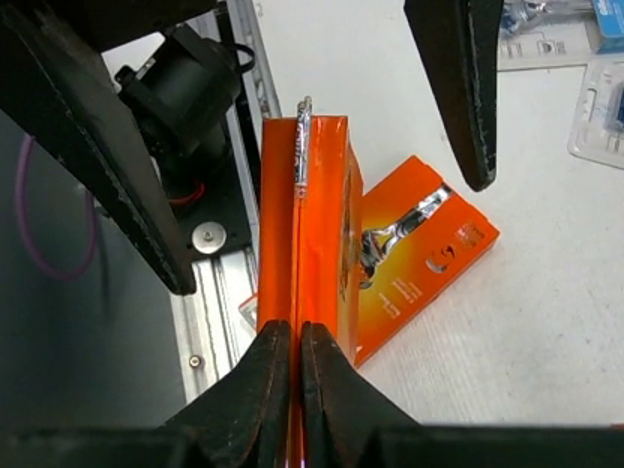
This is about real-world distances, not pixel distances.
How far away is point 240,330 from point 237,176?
0.460 feet

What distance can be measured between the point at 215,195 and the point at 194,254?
5.6 centimetres

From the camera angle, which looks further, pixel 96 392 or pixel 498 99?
pixel 498 99

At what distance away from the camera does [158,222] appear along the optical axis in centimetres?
15.3

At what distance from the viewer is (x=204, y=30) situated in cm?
58.2

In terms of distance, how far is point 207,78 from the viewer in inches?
16.38

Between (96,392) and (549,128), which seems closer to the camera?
(96,392)

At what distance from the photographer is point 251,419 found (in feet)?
0.27

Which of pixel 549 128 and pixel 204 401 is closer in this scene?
pixel 204 401

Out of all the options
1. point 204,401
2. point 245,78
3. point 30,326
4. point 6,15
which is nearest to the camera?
point 204,401

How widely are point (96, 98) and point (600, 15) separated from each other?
543mm

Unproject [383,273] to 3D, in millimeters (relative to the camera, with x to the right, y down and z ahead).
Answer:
(57, 32, 473)

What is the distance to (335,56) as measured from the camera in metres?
0.58

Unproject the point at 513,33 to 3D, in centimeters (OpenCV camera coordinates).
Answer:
(19.2, -19.1, 57.0)

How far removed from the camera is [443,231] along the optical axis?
0.48 metres

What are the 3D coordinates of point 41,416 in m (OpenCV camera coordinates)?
(-0.222, 0.149, 0.472)

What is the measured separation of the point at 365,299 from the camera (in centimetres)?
46.6

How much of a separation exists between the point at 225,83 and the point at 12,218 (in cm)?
25.8

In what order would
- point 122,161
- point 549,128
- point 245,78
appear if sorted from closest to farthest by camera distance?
point 122,161 < point 549,128 < point 245,78

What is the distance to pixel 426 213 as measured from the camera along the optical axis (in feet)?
1.61

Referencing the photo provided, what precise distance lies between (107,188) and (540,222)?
44.0 cm

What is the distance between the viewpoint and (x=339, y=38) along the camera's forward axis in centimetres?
58.8

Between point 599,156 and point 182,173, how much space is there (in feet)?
1.20
